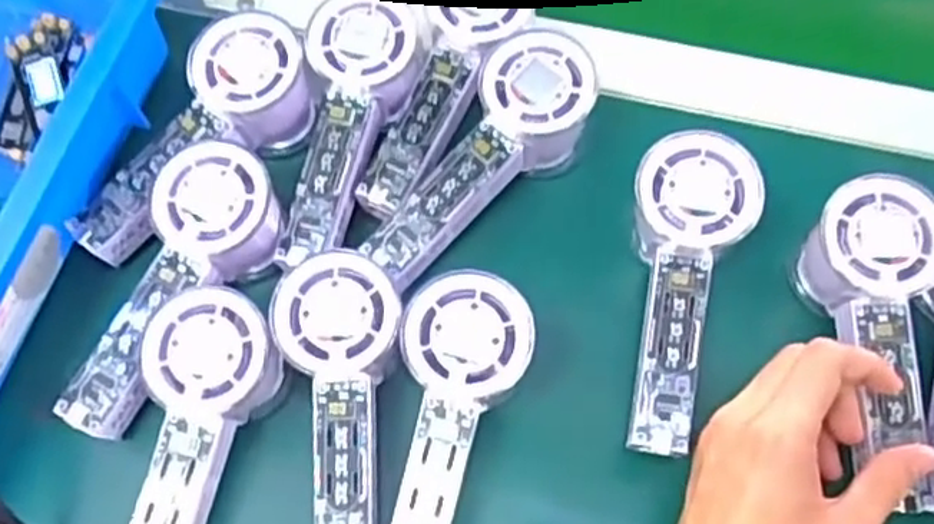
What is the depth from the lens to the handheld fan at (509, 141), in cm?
46.7
